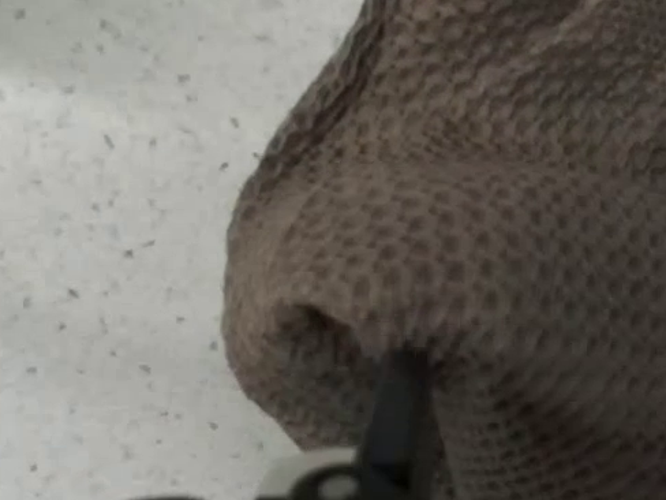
Input: Using depth, how far is pixel [134, 125] from pixel [655, 137]?
Options: 0.129 m | 0.079 m | 0.212 m | 0.048 m
Output: 0.129 m
Input: Using depth, how far is pixel [359, 227] from pixel [77, 62]?
Options: 0.060 m | 0.107 m | 0.034 m
Output: 0.107 m
Input: Using depth, how far is pixel [552, 471] from pixel [56, 331]?
Options: 0.328 m | 0.155 m | 0.073 m
Output: 0.155 m
Input: Which lies at a shorter distance from the camera: pixel [359, 227] or pixel [134, 125]?
Options: pixel [359, 227] | pixel [134, 125]
Output: pixel [359, 227]
Input: Between pixel [56, 331] and pixel [655, 137], which is further from where the shot was taken?
Options: pixel [655, 137] | pixel [56, 331]
Output: pixel [56, 331]
